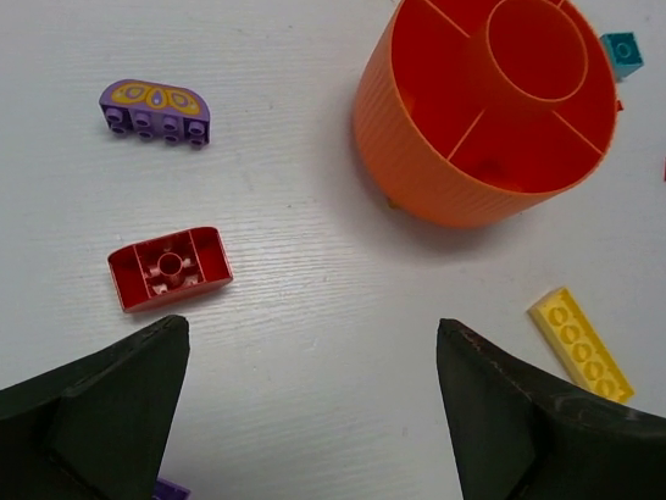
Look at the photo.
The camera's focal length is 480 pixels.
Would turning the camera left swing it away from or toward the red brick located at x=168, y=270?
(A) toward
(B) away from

(A)

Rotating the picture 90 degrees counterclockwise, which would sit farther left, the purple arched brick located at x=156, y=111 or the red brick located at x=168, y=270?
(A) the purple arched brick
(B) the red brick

(A)

